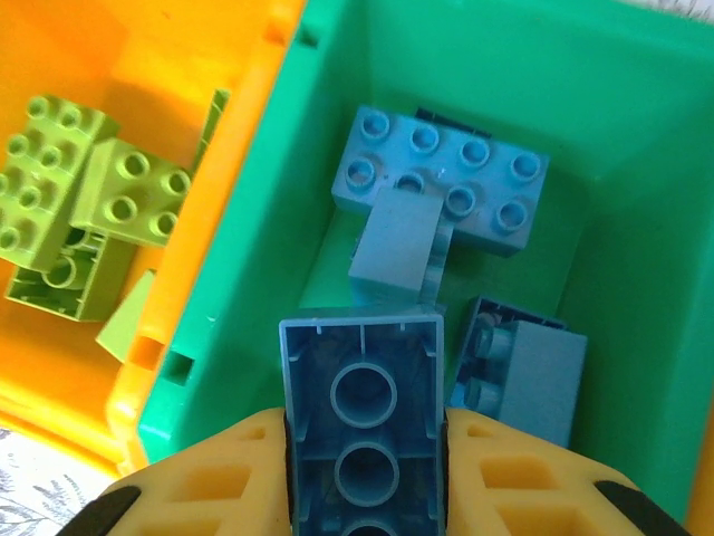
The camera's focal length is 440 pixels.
Where along the depth axis is point (x=27, y=217), counting from the camera?
A. 29.1 cm
B. 8.4 cm
C. 15.6 cm
-> C
Hey, which is nearer the camera, point (x=166, y=480) or point (x=166, y=361)?
A. point (x=166, y=361)
B. point (x=166, y=480)
-> B
The blue lego @ (x=363, y=380) further away than point (x=374, y=98)?
A. No
B. Yes
-> A
Please give distance of point (x=166, y=361) from the blue lego @ (x=363, y=380).
A. 2.8 cm
B. 1.6 cm
C. 4.9 cm
-> C
the depth at point (x=363, y=309)?
A. 9.1 cm
B. 18.8 cm
C. 38.8 cm
-> A
What is the direct line distance between point (x=374, y=98) and point (x=27, y=217)?
A. 13.5 cm
B. 28.7 cm
C. 6.3 cm
-> A
Could you estimate how far point (x=579, y=18) is from the camera?
A. 5.2 cm
B. 10.8 cm
-> B
Give me the depth of point (x=286, y=212).
A. 12.2 cm
B. 2.8 cm
C. 1.3 cm
D. 5.8 cm
-> A
